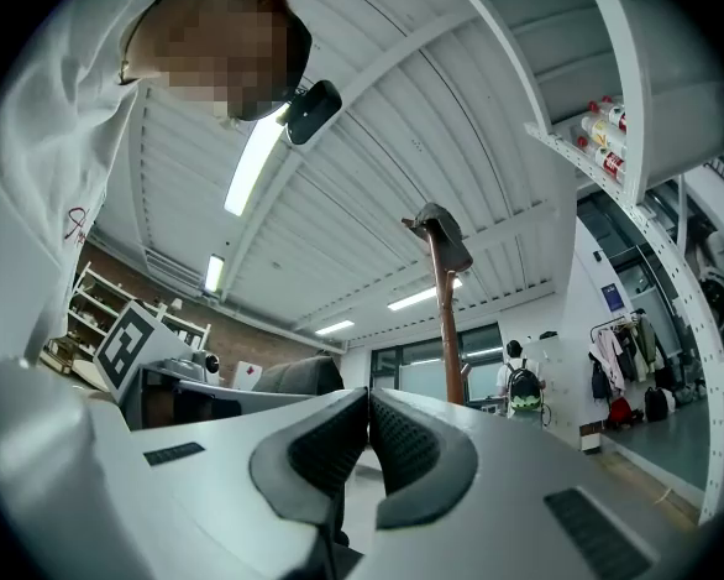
Out of the spot at (262, 244) and the spot at (402, 376), closest to the camera is the spot at (262, 244).
From the look of it, the spot at (260, 328) is 4.27 m from the camera.
distance from the spot at (452, 267) to the spot at (381, 304) is roughly 3.16 m
The spot at (437, 340) sits 4.04 m from the camera.
